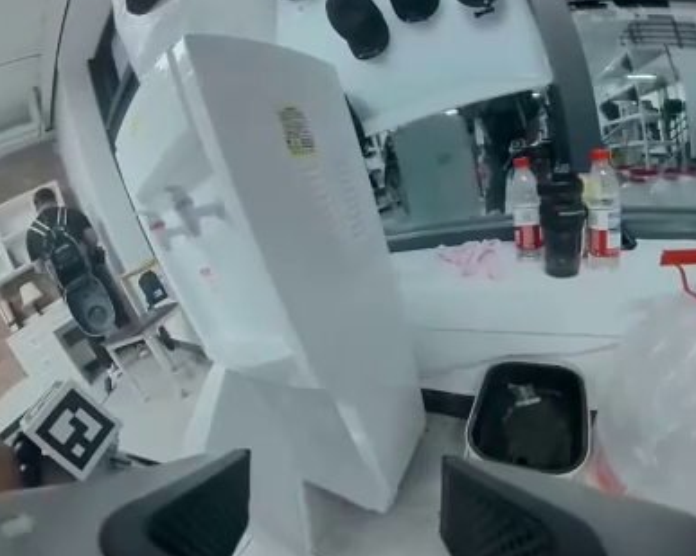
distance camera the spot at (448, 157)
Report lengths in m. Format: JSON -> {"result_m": 0.829}
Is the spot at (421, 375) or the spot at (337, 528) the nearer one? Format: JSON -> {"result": "spot at (337, 528)"}
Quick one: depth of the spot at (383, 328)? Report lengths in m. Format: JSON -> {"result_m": 0.484}
